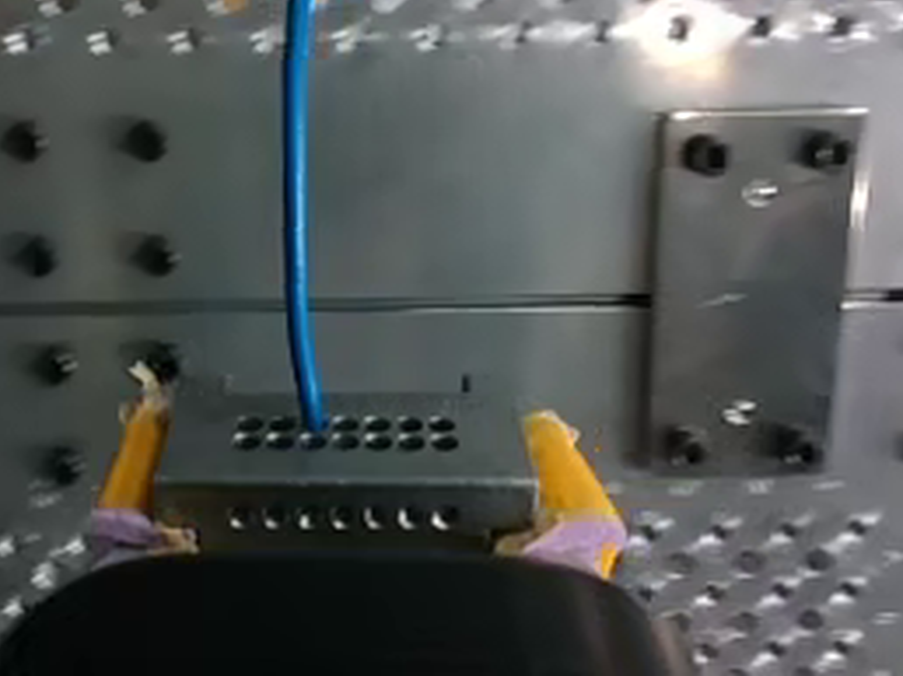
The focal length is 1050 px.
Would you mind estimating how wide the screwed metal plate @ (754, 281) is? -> 0.050m
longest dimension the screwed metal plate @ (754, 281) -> 0.098m
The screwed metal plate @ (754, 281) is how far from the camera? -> 0.274m
